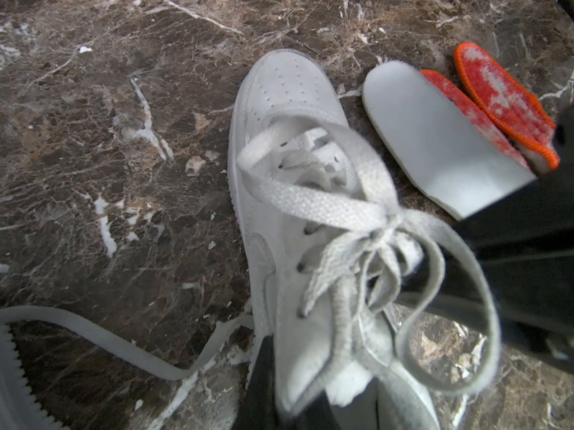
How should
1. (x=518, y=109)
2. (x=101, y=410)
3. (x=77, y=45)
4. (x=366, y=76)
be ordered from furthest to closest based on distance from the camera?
(x=518, y=109)
(x=366, y=76)
(x=77, y=45)
(x=101, y=410)

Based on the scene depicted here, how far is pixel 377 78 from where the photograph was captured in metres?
0.239

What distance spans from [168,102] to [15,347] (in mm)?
173

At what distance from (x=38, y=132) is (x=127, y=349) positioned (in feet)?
0.492

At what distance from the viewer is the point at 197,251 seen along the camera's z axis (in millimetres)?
169

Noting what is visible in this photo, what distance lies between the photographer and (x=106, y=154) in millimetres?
168

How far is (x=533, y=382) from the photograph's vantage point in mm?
209

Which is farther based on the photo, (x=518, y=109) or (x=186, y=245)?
(x=518, y=109)

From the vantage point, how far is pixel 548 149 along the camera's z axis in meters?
0.254

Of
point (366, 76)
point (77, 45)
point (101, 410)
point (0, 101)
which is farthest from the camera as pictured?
point (366, 76)

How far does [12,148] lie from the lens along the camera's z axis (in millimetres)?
154

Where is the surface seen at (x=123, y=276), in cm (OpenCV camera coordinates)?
(-10.6, 3.7, 15.4)

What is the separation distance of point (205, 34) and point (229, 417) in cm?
27.9

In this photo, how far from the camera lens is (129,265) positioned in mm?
156

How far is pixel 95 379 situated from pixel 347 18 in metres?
0.363

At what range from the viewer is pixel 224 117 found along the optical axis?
0.198 metres

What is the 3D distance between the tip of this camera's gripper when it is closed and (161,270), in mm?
104

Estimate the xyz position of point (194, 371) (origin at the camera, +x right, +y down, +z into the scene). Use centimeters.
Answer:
(-5.8, 9.1, 15.2)

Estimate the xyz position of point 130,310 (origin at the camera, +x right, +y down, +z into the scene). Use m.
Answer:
(-0.099, 0.056, 0.150)

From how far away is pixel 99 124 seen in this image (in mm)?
171

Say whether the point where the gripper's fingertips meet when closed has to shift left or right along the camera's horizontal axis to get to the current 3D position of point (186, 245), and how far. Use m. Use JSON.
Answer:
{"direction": "left", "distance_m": 0.068}

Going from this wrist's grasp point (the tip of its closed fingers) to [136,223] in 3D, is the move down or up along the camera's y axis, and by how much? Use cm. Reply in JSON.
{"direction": "up", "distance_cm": 4.2}

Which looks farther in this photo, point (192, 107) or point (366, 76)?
point (366, 76)

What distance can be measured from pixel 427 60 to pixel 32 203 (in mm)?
384

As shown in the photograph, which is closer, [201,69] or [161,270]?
[161,270]

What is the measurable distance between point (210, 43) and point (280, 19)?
7.8 centimetres

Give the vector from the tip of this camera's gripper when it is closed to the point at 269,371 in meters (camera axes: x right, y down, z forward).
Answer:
(-0.003, -0.003, -0.022)
